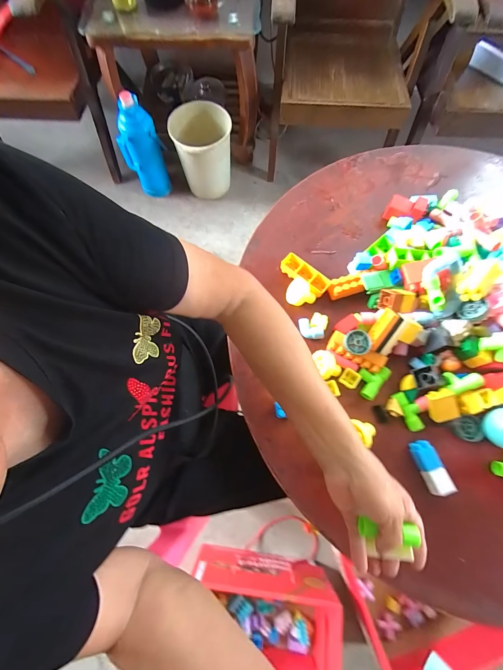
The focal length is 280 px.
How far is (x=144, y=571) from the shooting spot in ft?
1.016

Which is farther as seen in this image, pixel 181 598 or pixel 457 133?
pixel 457 133

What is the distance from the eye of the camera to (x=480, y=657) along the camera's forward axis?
687 mm

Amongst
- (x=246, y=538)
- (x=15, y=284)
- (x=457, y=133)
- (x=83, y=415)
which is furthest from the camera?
(x=457, y=133)

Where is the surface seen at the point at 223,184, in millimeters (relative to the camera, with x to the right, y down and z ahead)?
(-133, -715, 1337)

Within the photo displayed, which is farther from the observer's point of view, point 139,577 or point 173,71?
point 173,71

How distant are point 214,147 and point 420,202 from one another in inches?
35.51

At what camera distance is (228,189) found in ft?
4.517

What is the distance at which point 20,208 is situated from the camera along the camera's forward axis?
16.8cm

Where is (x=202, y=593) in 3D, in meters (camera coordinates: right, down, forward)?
(-0.055, 0.286, 0.313)

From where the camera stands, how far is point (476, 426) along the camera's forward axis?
1.406 feet

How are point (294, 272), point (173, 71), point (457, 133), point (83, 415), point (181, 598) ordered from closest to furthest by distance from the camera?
point (83, 415) → point (181, 598) → point (294, 272) → point (457, 133) → point (173, 71)

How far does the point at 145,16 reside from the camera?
1.081m

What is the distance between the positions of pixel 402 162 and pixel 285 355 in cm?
58.1

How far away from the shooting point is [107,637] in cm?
26.9

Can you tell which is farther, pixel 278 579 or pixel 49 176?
pixel 278 579

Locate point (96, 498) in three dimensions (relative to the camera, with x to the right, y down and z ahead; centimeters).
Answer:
(-13.4, 14.1, 24.4)

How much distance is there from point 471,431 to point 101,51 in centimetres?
166.3

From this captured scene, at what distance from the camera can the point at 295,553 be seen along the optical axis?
0.858 metres

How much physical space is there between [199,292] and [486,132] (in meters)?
1.399

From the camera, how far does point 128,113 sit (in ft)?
3.500

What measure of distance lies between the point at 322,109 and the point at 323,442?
1.206 meters

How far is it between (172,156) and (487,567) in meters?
1.663
